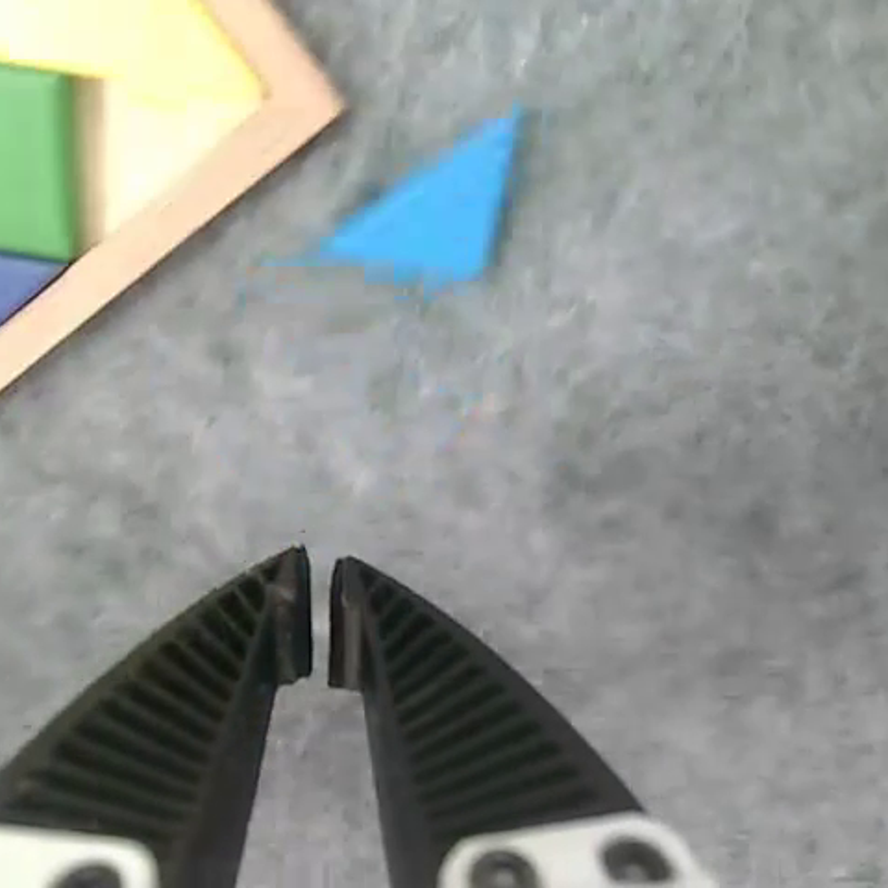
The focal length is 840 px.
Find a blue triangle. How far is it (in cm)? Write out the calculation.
Location: (420, 221)
Endpoints: (407, 176), (473, 279)
Apparent span = √((473 - 407)² + (279 - 176)²) = 122 px
Physical span ≈ 2.6 cm
Depth = focal length · physical span / apparent span = 840 · 2.6 / 122 = 17.9 cm
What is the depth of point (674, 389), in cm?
19.1
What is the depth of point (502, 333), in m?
0.185
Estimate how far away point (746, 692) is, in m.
0.228
